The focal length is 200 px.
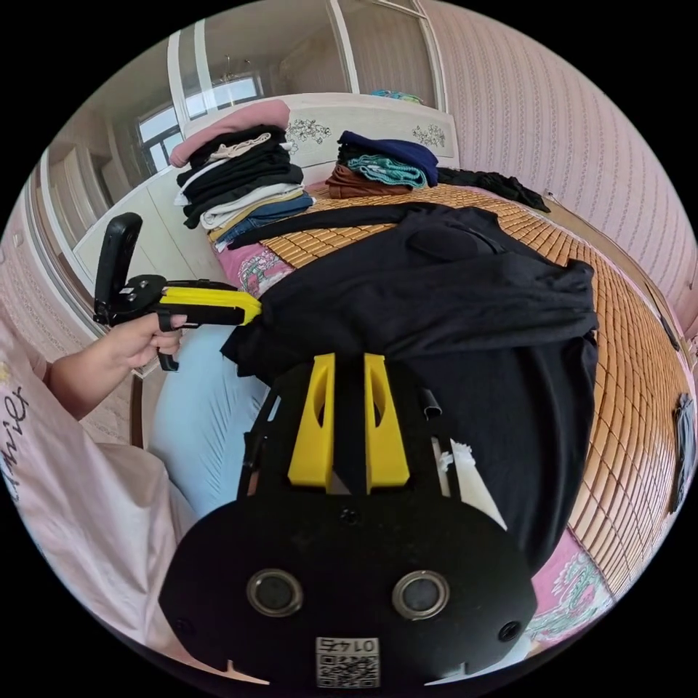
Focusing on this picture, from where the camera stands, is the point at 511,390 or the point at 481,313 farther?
the point at 481,313

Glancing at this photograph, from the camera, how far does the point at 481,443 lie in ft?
0.46

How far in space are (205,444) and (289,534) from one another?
312 millimetres

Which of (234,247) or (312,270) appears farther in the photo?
(234,247)

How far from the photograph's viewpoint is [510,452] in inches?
4.99

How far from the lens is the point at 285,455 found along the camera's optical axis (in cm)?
6.4

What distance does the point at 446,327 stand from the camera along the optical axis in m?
0.20

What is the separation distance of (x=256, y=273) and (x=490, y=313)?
38.4 cm

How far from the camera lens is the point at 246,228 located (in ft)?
1.66

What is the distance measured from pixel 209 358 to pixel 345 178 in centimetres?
64.8

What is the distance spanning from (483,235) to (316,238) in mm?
346

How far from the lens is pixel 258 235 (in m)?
0.45

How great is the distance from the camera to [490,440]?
0.14 metres

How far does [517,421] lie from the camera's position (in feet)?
0.46

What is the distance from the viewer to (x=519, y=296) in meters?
0.19

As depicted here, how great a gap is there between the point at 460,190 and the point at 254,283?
2.858ft

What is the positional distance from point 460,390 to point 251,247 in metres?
0.52

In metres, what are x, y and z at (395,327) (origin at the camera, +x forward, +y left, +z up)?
(0.211, -0.052, 0.029)

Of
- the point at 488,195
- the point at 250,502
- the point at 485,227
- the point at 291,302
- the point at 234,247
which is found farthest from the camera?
the point at 488,195

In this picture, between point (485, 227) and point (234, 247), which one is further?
point (234, 247)

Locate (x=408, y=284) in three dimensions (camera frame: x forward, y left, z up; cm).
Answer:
(23.8, -7.7, 8.6)

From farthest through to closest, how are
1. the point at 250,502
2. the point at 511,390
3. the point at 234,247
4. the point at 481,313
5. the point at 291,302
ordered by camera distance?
the point at 234,247
the point at 291,302
the point at 481,313
the point at 511,390
the point at 250,502

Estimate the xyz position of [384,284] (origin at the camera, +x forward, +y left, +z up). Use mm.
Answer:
(245, -47, 88)
